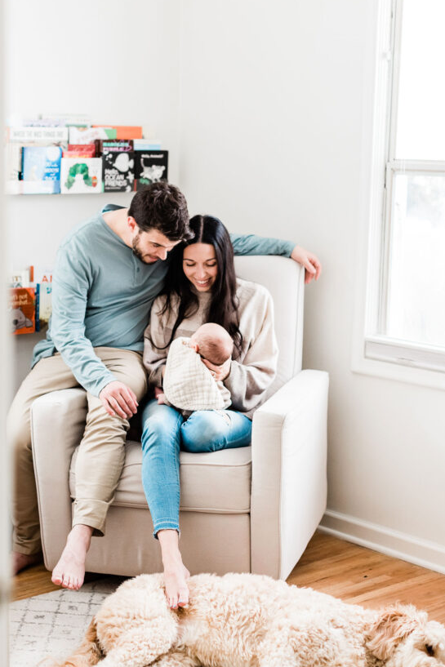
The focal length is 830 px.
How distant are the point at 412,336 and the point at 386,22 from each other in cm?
101

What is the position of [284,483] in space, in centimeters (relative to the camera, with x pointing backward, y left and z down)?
(-229, -17, 41)

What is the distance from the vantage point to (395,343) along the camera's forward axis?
9.00ft

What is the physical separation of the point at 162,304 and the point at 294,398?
547 millimetres

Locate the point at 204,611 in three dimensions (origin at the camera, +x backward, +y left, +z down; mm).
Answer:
(-2037, 44, 685)

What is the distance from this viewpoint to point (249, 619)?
200cm

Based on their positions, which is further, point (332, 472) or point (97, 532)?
point (332, 472)

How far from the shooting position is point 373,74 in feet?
8.78

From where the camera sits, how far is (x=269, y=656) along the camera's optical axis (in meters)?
1.92

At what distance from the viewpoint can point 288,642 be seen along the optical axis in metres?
1.93

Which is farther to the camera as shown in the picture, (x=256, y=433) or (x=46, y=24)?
(x=46, y=24)

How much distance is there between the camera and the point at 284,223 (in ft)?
9.88

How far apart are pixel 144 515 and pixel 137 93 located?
5.41ft

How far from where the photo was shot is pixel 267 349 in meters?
2.60

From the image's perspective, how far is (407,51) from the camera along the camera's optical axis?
2.66 m

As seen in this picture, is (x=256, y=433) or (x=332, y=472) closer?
(x=256, y=433)

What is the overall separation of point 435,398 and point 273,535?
0.72 m

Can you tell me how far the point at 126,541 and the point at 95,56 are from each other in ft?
5.69

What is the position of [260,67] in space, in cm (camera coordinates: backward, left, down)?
(-301, -14, -96)

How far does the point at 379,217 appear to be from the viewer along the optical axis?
9.10 ft

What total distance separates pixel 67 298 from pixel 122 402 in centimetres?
38
